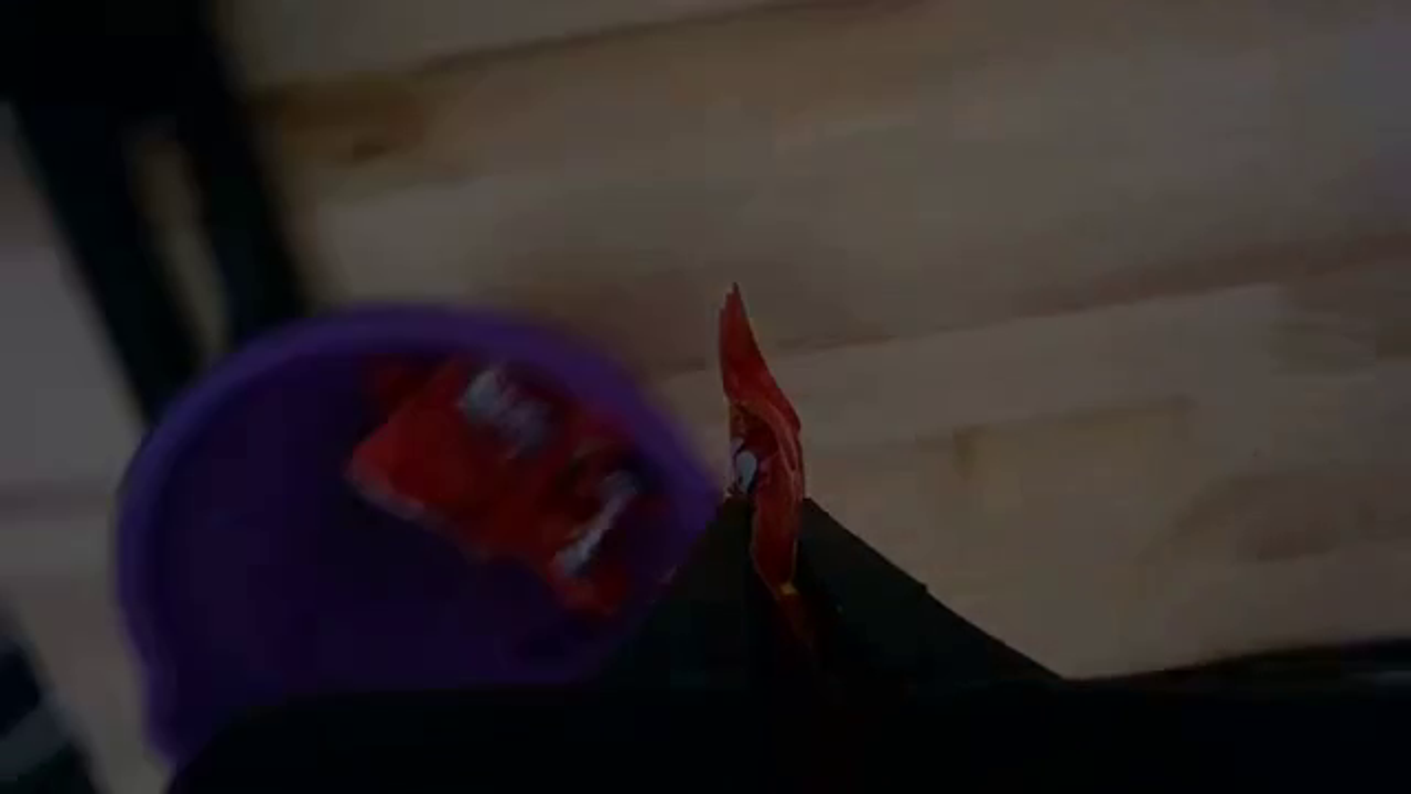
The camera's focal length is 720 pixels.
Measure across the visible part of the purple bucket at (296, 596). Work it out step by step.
True span ≈ 15.4 cm
Opposite edges: (121, 566), (688, 449)
Span in pixels = √((688 − 121)² + (566 − 449)²) = 579 px
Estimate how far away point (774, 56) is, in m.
0.274
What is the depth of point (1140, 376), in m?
0.321
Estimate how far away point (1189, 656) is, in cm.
37.2
